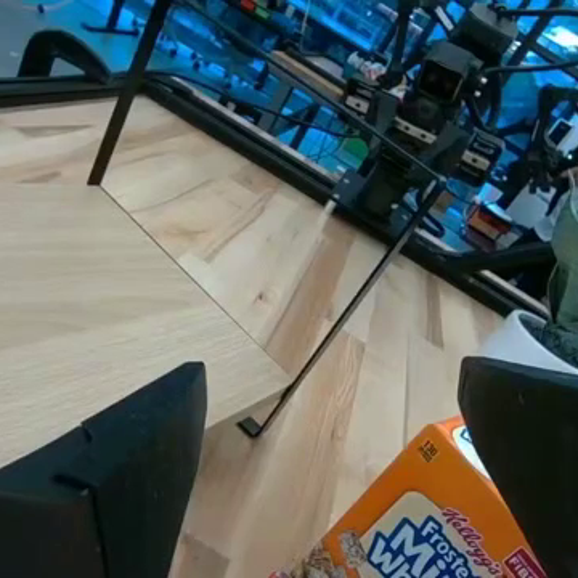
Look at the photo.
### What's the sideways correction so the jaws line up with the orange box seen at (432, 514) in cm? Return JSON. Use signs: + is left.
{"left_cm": -4.2}

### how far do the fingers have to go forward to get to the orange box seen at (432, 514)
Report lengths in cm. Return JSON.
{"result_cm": 4.7}

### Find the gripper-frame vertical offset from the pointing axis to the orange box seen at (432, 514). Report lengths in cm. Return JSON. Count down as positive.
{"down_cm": 7.9}

